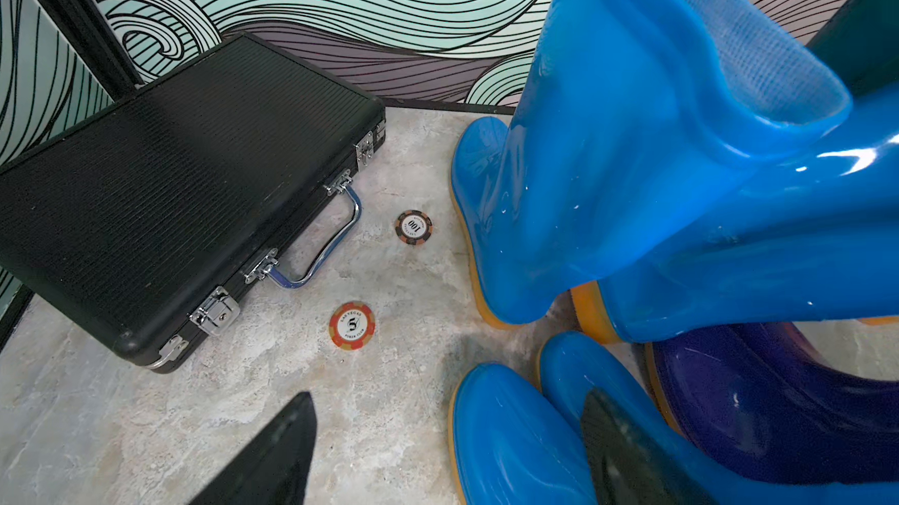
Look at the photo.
Quick one: fingertip distance to the black latched case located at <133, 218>? No need to be exact.
306 millimetres.
By how much should the gripper move forward to bring its tips level with the red poker chip located at <352, 320>? No need to be exact.
172 millimetres.
Left or right: where is the red poker chip located at <352, 320> relative to the jaws?
Left.
